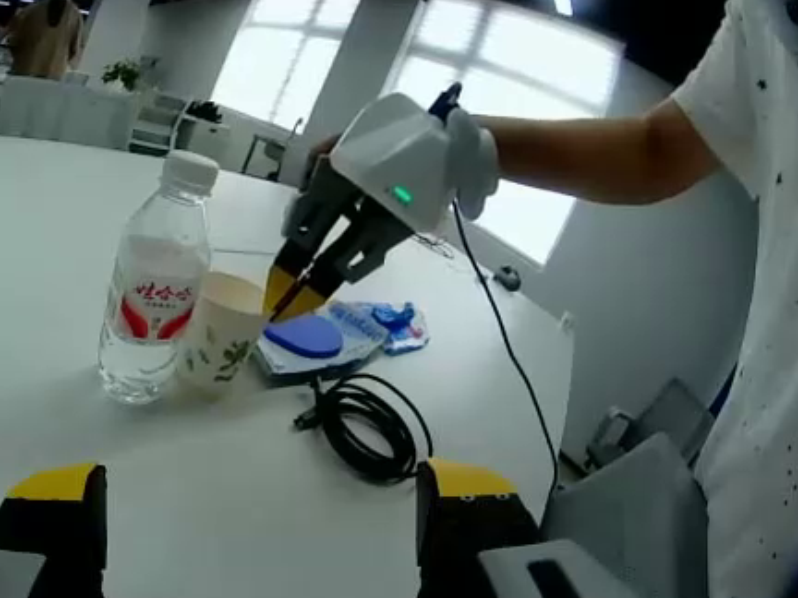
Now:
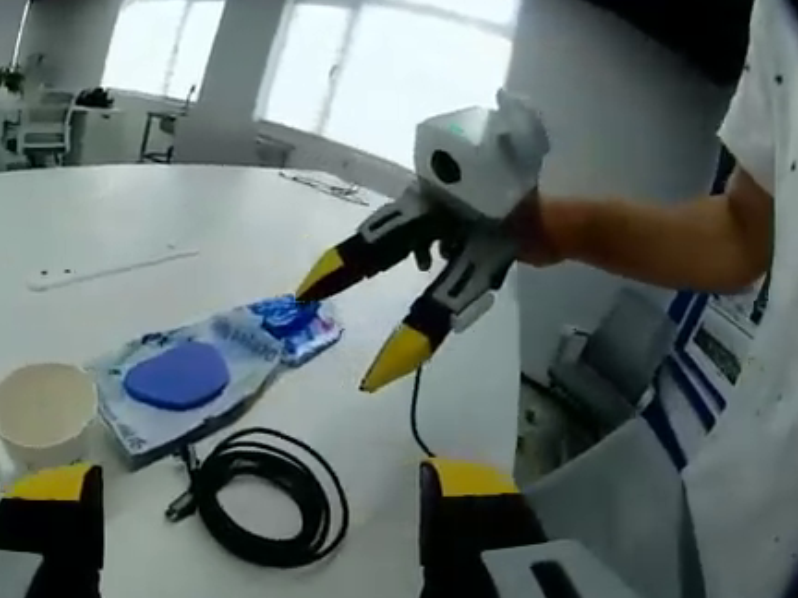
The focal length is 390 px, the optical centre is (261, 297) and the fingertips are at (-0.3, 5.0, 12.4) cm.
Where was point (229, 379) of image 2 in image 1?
[344, 346]
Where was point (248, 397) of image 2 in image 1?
[359, 360]
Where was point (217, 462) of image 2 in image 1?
[334, 395]
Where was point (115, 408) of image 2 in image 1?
[259, 341]
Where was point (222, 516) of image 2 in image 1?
[342, 427]
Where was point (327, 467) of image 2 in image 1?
[419, 414]
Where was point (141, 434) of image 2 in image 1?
[278, 363]
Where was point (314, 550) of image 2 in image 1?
[406, 472]
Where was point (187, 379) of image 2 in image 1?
[312, 337]
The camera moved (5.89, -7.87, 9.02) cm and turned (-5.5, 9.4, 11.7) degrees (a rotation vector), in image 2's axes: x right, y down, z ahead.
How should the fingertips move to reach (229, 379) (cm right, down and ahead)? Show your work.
In image 1: (344, 346)
Lens distortion: small
With the camera's turn undone = (344, 346) rotated by (5.5, -9.4, -11.7) degrees = (283, 297)
Disparity in y = 297 - 379 = -82 px
Pixels from centre = 297 - 297 = 0 px
Depth = (focal length * move down - pixels from centre * move ahead) / disparity = (390 * (-7.87) - 0 * 9.02) / (-82) = (-3069.3 - 0) / (-82) = -3069.3 / (-82) = 37.4 cm
Right of the camera = (x - centre x) * depth / focal length = (229 - 261) * 37.4 / 390 = -3.1 cm
Down from the camera = (y - centre y) * depth / focal length = (379 - 297) * 37.4 / 390 = 7.9 cm
From the fingertips = (right, down, depth) - fingertips = (-3.1, 7.9, 37.4) - (-0.3, 5.0, 12.4) = (-2.8, 2.9, 25.0) cm
Would the fingertips close on that exact spot? no
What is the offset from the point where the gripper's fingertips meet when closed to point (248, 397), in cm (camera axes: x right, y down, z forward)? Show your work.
In image 1: (359, 360)
Lens distortion: small
With the camera's turn undone = (359, 360) rotated by (5.5, -9.4, -11.7) degrees = (299, 307)
Disparity in y = 307 - 397 = -90 px
Pixels from centre = 307 - 297 = 10 px
Depth = (focal length * move down - pixels from centre * move ahead) / disparity = (390 * (-7.87) - 10 * 9.02) / (-90) = (-3069.3 - 90.2) / (-90) = -3159.5 / (-90) = 35.1 cm
Right of the camera ~ -1.2 cm
Down from the camera ~ 9.2 cm
From the fingertips = (right, down, depth) - fingertips = (-1.2, 9.2, 35.1) - (-0.3, 5.0, 12.4) = (-0.9, 4.2, 22.7) cm
Would the fingertips close on that exact spot? no
